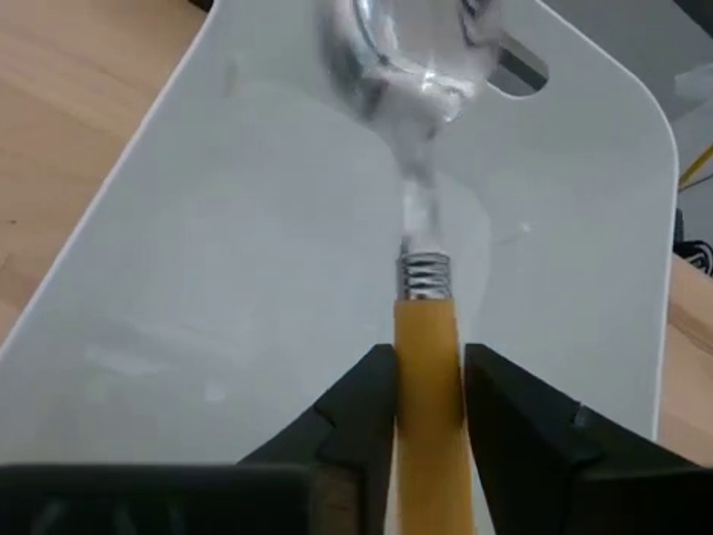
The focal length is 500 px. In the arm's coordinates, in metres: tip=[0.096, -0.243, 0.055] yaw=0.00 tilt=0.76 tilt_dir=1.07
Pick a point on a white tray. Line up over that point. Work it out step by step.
White tray: pixel (194, 337)
Spot straight below the gripper: (428, 362)
Gap right in the image ≈ -0.044 m
Gap up in the image ≈ 0.012 m
Image right, in the arm's axes = (cos(yaw), sin(yaw)) = (cos(0.00), sin(0.00)) = (1.000, 0.000)
Image up, in the arm's axes = (-sin(yaw), cos(yaw)) = (0.000, 1.000)
Move = gap right · image right + gap up · image up = -0.044 · (1.000, 0.000) + 0.012 · (0.000, 1.000) = (-0.044, 0.012) m
Target = tip + move = (0.096, -0.243) + (-0.044, 0.012) = (0.052, -0.231) m
Distance to move = √((-0.044)² + 0.012²) = 0.046 m
Lined up before the move (within 0.02 m)? 0.046 ≥ 0.02, so no
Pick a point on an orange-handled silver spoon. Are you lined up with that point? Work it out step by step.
Orange-handled silver spoon: pixel (426, 312)
Spot straight below the gripper: (428, 362)
Gap right in the image ≈ -0.006 m
Gap up in the image ≈ 0.008 m
Image right, in the arm's axes = (cos(yaw), sin(yaw)) = (cos(0.00), sin(0.00)) = (1.000, 0.000)
Image up, in the arm's axes = (-sin(yaw), cos(yaw)) = (0.000, 1.000)
Move = gap right · image right + gap up · image up = -0.006 · (1.000, 0.000) + 0.008 · (0.000, 1.000) = (-0.006, 0.008) m
Target = tip + move = (0.096, -0.243) + (-0.006, 0.008) = (0.090, -0.235) m
Distance to move = √((-0.006)² + 0.008²) = 0.010 m
Lined up (within 0.02 m)? 0.010 < 0.02, so yes
